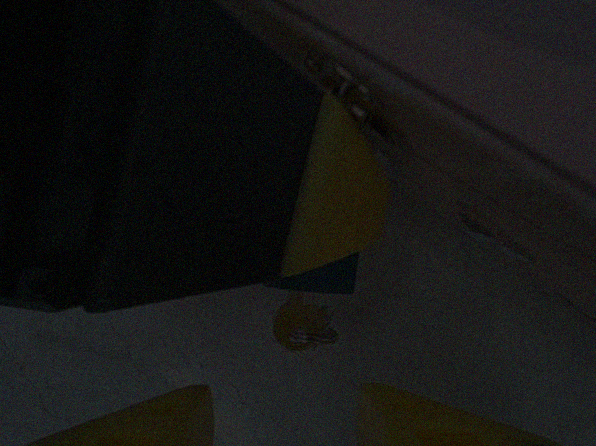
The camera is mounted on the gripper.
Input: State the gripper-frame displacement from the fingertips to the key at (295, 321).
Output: 0.003 m to the right, 0.008 m up and 0.022 m forward
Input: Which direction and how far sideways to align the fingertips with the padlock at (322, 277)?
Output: 0.010 m to the right
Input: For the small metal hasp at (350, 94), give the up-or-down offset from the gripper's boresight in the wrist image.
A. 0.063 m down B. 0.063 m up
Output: B
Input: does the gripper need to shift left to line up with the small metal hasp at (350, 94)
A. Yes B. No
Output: B
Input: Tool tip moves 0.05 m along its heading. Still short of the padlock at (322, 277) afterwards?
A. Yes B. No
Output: B
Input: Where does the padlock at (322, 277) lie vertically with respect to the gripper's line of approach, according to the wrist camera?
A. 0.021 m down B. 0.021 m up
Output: B
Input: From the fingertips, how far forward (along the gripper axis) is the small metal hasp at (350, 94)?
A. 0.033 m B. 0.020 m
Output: A
